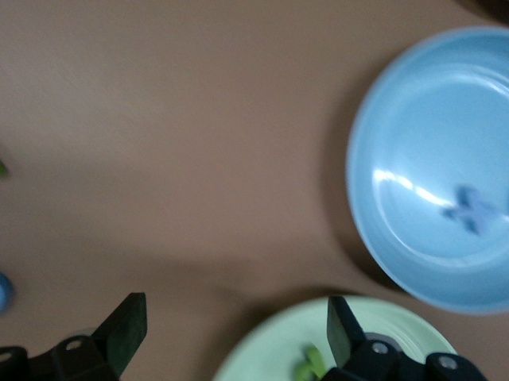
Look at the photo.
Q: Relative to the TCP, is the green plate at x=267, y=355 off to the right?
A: Yep
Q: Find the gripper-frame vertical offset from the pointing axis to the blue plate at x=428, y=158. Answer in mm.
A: 83 millimeters up
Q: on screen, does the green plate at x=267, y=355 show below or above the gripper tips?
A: Below
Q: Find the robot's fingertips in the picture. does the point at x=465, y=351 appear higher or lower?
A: Lower
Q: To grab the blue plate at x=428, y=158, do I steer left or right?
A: Right
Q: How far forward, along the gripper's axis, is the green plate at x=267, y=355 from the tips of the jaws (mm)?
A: 52 millimeters
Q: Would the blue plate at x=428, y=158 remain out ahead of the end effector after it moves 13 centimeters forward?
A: Nope
